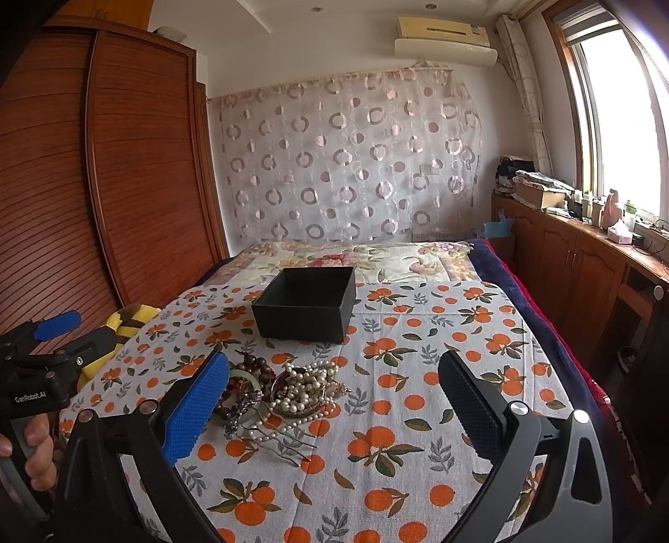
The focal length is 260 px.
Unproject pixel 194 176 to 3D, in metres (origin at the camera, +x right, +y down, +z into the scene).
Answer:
(-0.768, -0.580, 1.185)

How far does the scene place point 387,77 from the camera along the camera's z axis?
1586 millimetres

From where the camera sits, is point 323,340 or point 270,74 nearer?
point 323,340

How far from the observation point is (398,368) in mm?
287

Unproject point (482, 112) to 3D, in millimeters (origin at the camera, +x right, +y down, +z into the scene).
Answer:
(1261, -1442, 1555)

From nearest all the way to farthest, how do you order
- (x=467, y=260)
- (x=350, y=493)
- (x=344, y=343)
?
(x=350, y=493), (x=344, y=343), (x=467, y=260)

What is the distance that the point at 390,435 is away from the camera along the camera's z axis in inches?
8.15

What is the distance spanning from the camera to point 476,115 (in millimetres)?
1582

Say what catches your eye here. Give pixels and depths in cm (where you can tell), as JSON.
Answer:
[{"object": "purple flower hairpin", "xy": [245, 407], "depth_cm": 23.0}, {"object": "wooden cabinet", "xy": [586, 267]}]

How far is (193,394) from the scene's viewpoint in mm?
76

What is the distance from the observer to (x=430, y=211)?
2.03 m

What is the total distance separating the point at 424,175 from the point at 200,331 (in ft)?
6.74

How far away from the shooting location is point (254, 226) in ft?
7.65

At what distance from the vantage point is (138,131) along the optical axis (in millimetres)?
729

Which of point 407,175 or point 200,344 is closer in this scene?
point 200,344

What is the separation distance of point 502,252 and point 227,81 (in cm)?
281.3

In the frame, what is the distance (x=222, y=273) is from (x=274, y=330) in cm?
96.6

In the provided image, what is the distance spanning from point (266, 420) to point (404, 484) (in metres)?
0.15
